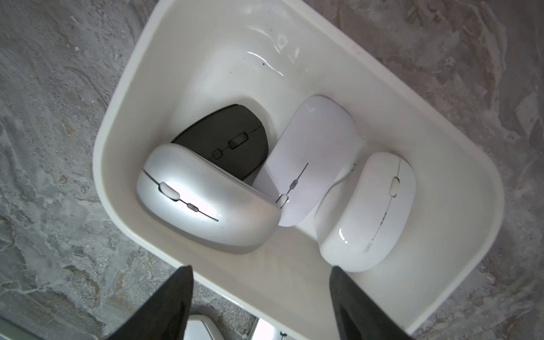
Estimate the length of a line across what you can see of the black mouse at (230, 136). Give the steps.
Real span: about 6.0 cm
Opposite edges: (200, 119), (266, 156)
Span in pixels = sqrt((266 - 200)^2 + (156 - 119)^2) = 76 px
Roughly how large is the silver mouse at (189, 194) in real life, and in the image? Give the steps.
Real span: about 10.3 cm
Opposite edges: (143, 166), (265, 240)
Span in pixels = sqrt((265 - 143)^2 + (240 - 166)^2) = 143 px
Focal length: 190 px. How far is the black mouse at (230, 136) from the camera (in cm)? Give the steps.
Depth = focal length * real span / span in pixels = 190 * 6.0 / 76 = 15.0 cm
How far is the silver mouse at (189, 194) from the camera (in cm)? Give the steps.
Depth = focal length * real span / span in pixels = 190 * 10.3 / 143 = 13.7 cm
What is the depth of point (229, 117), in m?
0.152
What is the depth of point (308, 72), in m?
0.159
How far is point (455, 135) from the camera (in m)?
0.114
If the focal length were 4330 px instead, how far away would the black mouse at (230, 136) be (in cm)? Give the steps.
Depth = focal length * real span / span in pixels = 4330 * 6.0 / 76 = 341.8 cm
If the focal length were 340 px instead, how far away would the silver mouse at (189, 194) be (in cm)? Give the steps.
Depth = focal length * real span / span in pixels = 340 * 10.3 / 143 = 24.5 cm
